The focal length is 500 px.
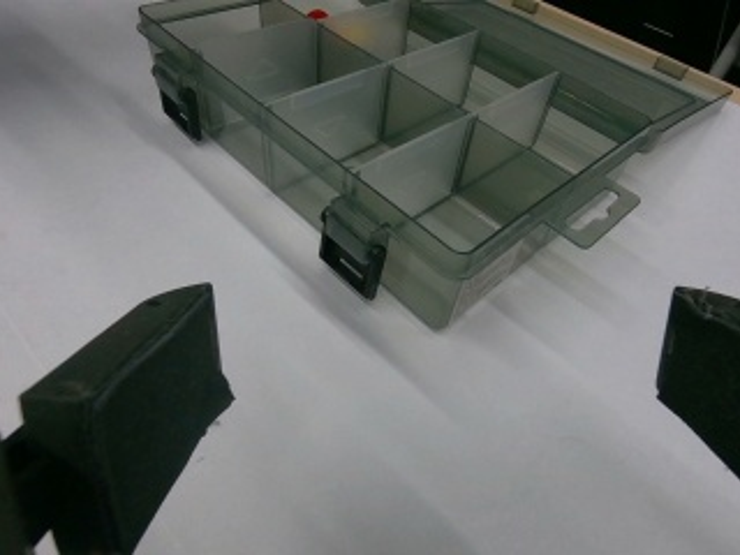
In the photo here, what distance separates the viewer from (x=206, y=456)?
5.63 inches

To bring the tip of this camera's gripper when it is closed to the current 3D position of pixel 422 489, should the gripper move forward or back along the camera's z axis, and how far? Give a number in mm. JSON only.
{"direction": "forward", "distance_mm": 30}

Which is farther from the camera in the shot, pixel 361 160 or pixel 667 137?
pixel 667 137

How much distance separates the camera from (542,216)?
0.164 metres

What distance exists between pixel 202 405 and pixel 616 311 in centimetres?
16.2

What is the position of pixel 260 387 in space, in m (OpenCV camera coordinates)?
(-0.034, 0.034, 0.158)

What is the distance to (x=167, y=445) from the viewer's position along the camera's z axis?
0.249 ft

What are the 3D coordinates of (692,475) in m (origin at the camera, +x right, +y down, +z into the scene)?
(0.100, 0.061, 0.150)

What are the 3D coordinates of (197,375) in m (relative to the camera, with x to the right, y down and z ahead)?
(-0.028, 0.016, 0.084)

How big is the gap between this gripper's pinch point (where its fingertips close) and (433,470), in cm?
6.0

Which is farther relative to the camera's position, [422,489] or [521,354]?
[521,354]

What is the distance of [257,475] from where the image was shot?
0.462 ft

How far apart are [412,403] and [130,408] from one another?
105 mm

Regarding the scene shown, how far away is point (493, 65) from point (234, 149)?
0.136 m

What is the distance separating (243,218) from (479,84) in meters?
0.146

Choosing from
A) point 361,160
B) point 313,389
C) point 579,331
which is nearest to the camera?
point 313,389

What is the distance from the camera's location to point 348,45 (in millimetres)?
229

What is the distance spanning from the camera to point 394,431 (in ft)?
0.499

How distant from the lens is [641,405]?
0.164 meters

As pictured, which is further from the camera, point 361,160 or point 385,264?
point 361,160

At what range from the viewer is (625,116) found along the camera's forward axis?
21.4cm

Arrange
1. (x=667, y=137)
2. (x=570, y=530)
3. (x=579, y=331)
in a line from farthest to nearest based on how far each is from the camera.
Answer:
(x=667, y=137) > (x=579, y=331) > (x=570, y=530)

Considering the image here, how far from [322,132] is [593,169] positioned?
0.359 ft

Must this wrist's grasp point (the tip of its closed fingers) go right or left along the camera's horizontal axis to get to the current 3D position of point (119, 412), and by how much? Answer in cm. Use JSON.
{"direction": "left", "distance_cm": 4.6}

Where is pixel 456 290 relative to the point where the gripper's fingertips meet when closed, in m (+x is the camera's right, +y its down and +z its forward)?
(0.012, -0.002, 0.042)

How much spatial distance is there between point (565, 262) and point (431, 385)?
85mm

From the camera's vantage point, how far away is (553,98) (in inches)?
9.24
